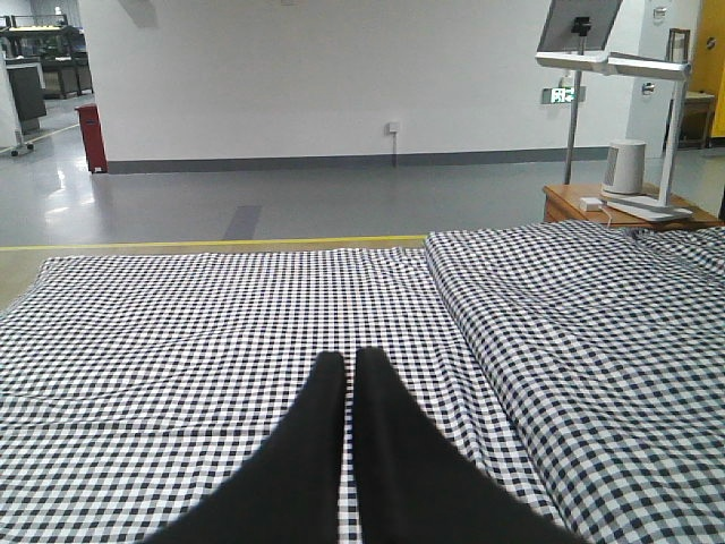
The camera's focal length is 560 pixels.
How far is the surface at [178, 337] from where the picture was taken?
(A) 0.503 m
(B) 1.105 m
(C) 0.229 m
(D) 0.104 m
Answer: (B) 1.105 m
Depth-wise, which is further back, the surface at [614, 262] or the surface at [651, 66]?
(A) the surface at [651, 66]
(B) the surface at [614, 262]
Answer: (A) the surface at [651, 66]
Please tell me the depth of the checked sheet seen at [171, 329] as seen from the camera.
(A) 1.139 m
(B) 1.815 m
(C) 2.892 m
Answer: (A) 1.139 m
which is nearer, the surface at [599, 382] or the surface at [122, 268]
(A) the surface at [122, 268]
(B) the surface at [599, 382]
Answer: (B) the surface at [599, 382]
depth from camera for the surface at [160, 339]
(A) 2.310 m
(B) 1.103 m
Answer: (B) 1.103 m
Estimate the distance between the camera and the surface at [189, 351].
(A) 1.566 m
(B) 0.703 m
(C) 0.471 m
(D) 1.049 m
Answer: (D) 1.049 m
